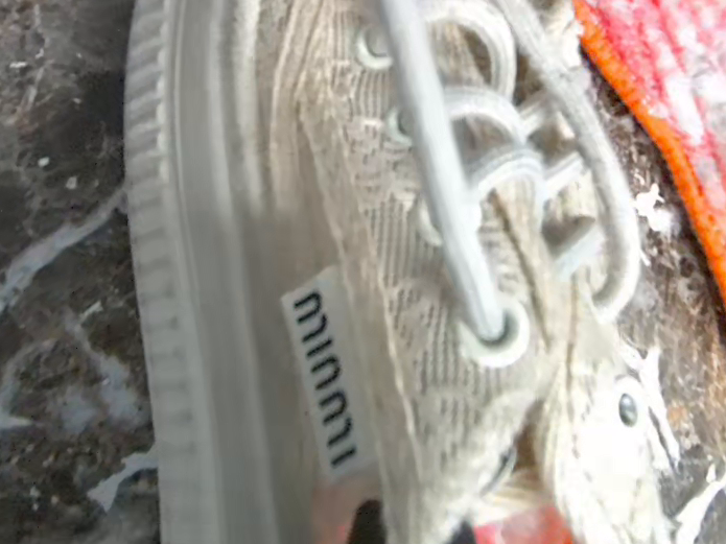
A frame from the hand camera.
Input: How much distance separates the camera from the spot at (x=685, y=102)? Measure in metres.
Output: Approximately 0.202 m
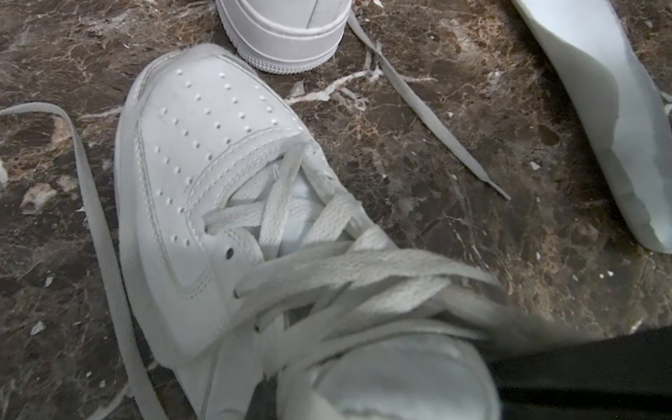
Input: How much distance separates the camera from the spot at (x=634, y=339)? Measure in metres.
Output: Approximately 0.076 m
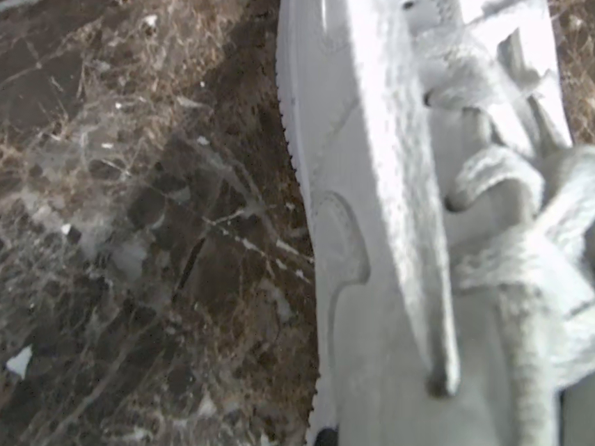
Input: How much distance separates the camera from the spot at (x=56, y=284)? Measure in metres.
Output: Approximately 0.162 m
